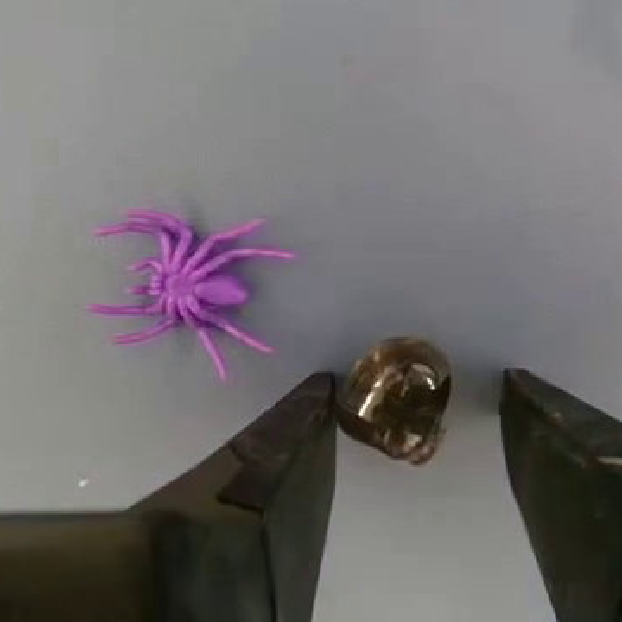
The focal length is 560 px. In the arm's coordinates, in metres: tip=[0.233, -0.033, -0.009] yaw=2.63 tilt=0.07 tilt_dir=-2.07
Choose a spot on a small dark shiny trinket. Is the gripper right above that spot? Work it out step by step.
Small dark shiny trinket: pixel (394, 391)
Where the gripper would land: (412, 407)
Offset right in the image ~ -0.004 m
Offset up in the image ~ 0.008 m
Image right, in the arm's axes = (cos(yaw), sin(yaw)) = (cos(2.63), sin(2.63)) = (-0.872, 0.490)
Image up, in the arm's axes = (-sin(yaw), cos(yaw)) = (-0.490, -0.872)
Move = offset right * image right + offset up * image up = -0.004 * (-0.872, 0.490) + 0.008 * (-0.490, -0.872) = (0.000, -0.009) m
Target = tip + move = (0.233, -0.033) + (0.000, -0.009) = (0.233, -0.042) m
Length of the move = sqrt(0.000**2 + (-0.009)**2) = 0.009 m
Lined up (within 0.02 m)? 0.009 < 0.02, so yes
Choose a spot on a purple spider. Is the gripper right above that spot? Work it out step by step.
Purple spider: pixel (187, 291)
Where the gripper would land: (412, 407)
Offset right in the image ~ -0.040 m
Offset up in the image ~ 0.024 m
Image right, in the arm's axes = (cos(yaw), sin(yaw)) = (cos(2.63), sin(2.63)) = (-0.872, 0.490)
Image up, in the arm's axes = (-sin(yaw), cos(yaw)) = (-0.490, -0.872)
Move = offset right * image right + offset up * image up = -0.040 * (-0.872, 0.490) + 0.024 * (-0.490, -0.872) = (0.023, -0.041) m
Target = tip + move = (0.233, -0.033) + (0.023, -0.041) = (0.256, -0.074) m
Length of the move = sqrt(0.023**2 + (-0.041)**2) = 0.047 m
Lined up (within 0.02 m)? 0.047 >= 0.02, so no
